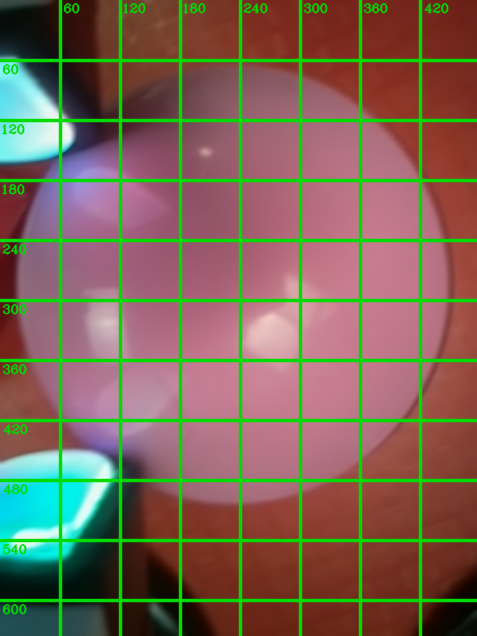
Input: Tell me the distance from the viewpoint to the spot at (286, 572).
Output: 94 millimetres.
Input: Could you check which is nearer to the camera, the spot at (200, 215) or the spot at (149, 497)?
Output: The spot at (200, 215).
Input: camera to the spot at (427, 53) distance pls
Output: 80 millimetres.
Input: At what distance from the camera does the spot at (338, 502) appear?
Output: 91 millimetres.
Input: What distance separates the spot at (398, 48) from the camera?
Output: 81 millimetres.
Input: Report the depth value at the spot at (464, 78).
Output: 80 millimetres.
